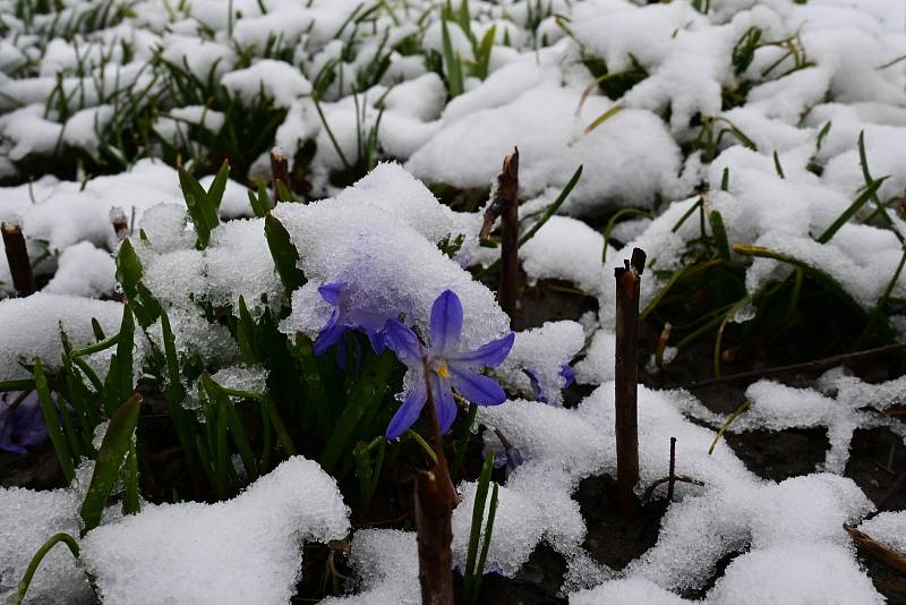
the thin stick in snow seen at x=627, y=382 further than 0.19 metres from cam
yes
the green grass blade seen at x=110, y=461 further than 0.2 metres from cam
yes
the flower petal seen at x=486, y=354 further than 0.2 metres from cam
yes
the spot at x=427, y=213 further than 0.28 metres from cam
yes
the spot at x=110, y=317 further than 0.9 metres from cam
no
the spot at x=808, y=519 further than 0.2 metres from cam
yes
